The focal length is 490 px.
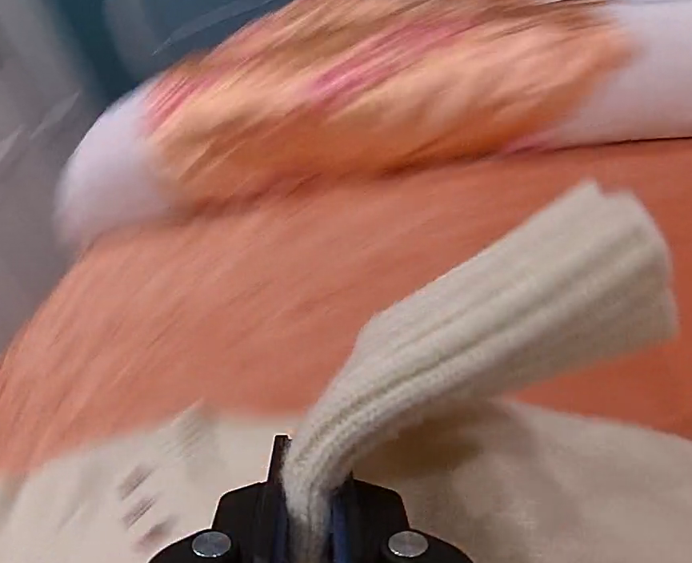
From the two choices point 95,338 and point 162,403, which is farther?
point 95,338

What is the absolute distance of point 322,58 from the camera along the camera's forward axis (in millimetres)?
664

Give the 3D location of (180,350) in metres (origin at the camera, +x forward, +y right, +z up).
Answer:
(0.503, -0.177, -0.072)

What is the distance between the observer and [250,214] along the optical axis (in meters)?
0.740

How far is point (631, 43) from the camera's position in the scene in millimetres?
489

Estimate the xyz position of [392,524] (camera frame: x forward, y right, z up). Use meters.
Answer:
(0.086, 0.009, -0.046)

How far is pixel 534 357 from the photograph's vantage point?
0.099m

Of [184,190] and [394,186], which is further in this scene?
[184,190]

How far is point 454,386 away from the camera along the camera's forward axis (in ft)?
0.323

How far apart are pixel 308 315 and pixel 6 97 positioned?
1.597 meters

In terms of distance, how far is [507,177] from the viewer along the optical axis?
57.0 centimetres

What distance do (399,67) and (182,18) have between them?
1190mm

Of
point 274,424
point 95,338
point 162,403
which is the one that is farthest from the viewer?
point 95,338

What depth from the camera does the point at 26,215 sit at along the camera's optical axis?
139.6 cm

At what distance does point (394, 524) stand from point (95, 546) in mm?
351

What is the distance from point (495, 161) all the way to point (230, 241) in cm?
37.9

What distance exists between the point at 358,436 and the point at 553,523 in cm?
19.8

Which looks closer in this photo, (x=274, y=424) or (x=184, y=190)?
(x=274, y=424)

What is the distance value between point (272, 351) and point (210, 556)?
1.249ft

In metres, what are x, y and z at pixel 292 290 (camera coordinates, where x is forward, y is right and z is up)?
(0.523, -0.057, -0.009)

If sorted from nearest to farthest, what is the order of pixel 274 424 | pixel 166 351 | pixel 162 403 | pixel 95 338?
1. pixel 274 424
2. pixel 162 403
3. pixel 166 351
4. pixel 95 338

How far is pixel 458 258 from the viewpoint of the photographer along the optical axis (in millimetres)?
469

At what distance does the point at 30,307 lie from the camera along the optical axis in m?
1.370
